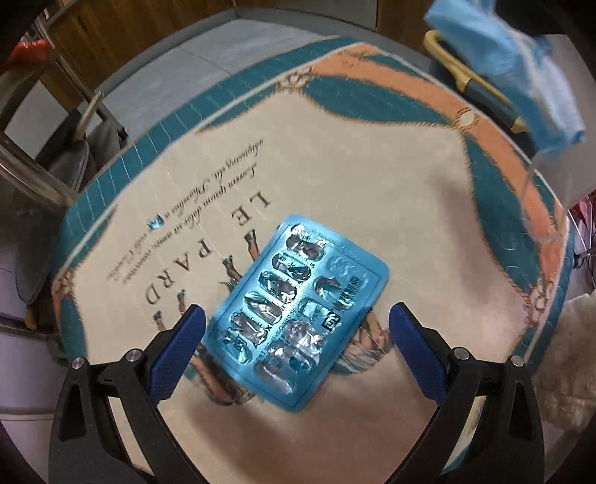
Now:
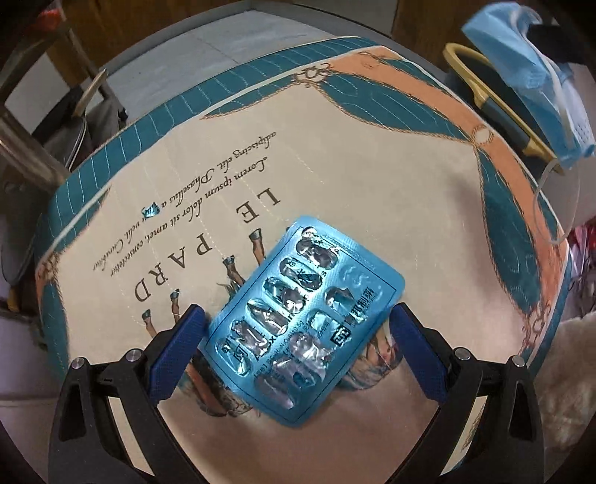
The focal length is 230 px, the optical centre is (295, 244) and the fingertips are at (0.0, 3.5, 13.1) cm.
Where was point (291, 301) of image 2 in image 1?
[284, 292]
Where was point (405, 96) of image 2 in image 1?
[386, 90]
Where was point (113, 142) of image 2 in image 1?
[116, 162]
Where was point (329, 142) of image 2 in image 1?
[313, 143]
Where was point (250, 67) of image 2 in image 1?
[236, 79]
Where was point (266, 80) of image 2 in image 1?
[251, 90]
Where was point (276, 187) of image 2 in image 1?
[266, 190]
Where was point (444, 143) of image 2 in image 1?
[427, 131]
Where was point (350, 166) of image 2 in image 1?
[334, 164]
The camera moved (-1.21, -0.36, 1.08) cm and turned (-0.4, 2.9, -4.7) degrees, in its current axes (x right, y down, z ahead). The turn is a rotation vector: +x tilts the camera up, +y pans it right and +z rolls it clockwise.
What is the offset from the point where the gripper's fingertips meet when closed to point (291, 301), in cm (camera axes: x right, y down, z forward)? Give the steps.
Match in image 1: (284, 292)
Lens distortion: small
Corrected for the turn = (284, 292) rotated by (0.4, -2.9, 4.7) degrees = (268, 289)
Disparity in x = 268 - 291 = -23 px
Pixels from centre = 268 - 295 = -27 px
Depth = (focal length × move right - pixels from centre × move ahead) / disparity = (230 × (-1.21) - (-27) × 1.08) / (-23) = (-278.3 - (-29.16)) / (-23) = -249.14 / (-23) = 10.8 cm
Right of the camera = (x - centre x) × depth / focal length = (291 - 295) × 10.8 / 230 = -0.2 cm
Down from the camera = (y - centre y) × depth / focal length = (301 - 244) × 10.8 / 230 = 2.7 cm
From the fingertips = (right, down, depth) - fingertips = (-0.2, 2.7, 10.8) - (0.0, 3.5, 13.1) = (-0.2, -0.8, -2.3) cm
Between the fingers? maybe
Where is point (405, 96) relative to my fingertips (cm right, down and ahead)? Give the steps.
Match in image 1: (386, 90)
Lens distortion: too large to triangulate
Estimated depth ≈ 16.5 cm
Right of the camera ≈ 10.4 cm
Down from the camera ≈ -14.0 cm
From the fingertips = (right, down, depth) - fingertips = (10.4, -14.0, 16.5) - (0.0, 3.5, 13.1) = (10.4, -17.5, 3.4) cm
Between the fingers? no
